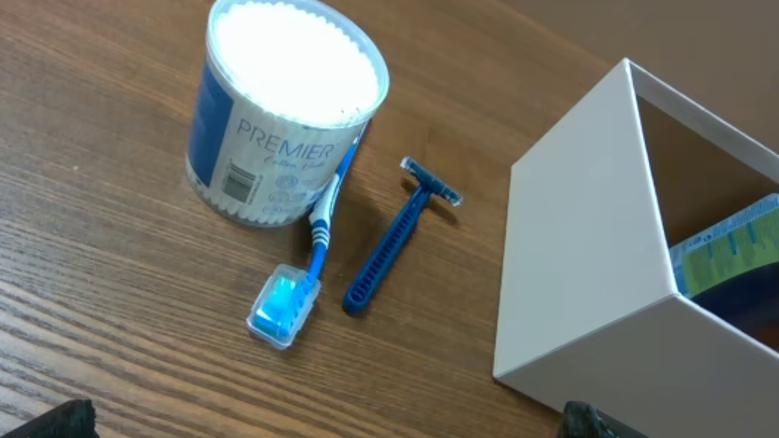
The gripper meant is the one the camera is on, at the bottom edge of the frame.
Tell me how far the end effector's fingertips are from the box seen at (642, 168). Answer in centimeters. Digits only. 20
